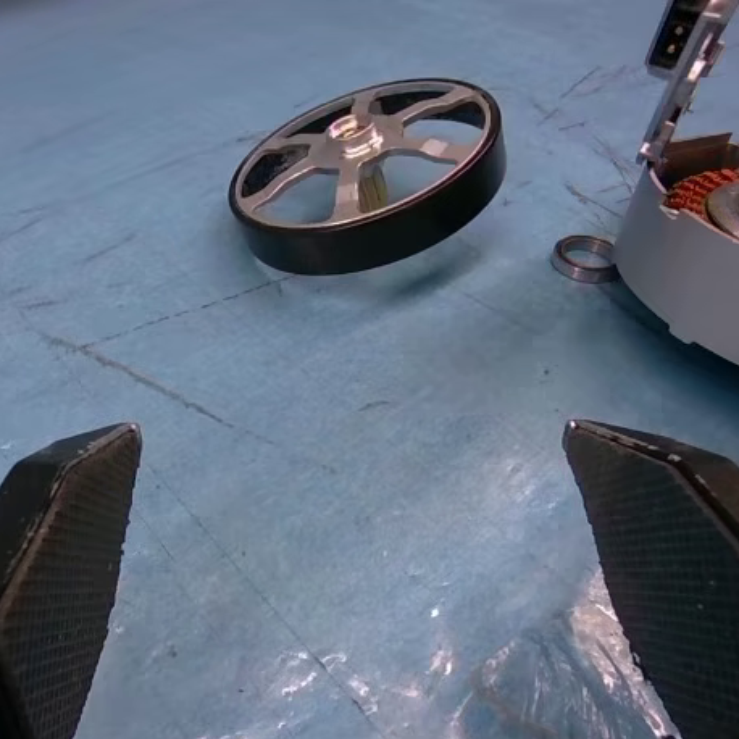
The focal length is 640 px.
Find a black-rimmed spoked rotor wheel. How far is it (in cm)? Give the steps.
Location: (341, 141)
Edge pixels: (244, 228), (500, 126)
Size in pixels = √((500 - 244)² + (228 - 126)²) = 276 px
Real size ≈ 7.7 cm
Distance = focal length · real size / size in pixels = 640 · 7.7 / 276 = 17.9 cm
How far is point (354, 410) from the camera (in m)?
0.154
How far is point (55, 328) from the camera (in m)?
0.183
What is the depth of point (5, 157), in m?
0.268
